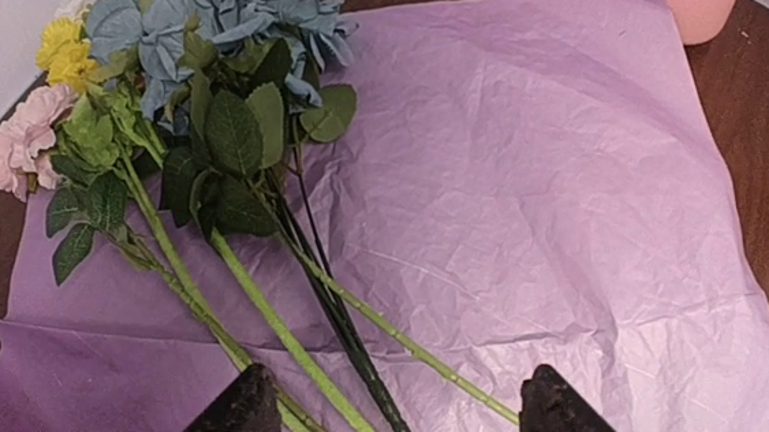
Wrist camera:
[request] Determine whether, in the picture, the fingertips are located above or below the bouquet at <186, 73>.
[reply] below
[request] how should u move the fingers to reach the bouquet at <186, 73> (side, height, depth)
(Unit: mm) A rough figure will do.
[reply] left by 127 mm; up by 25 mm; forward by 186 mm
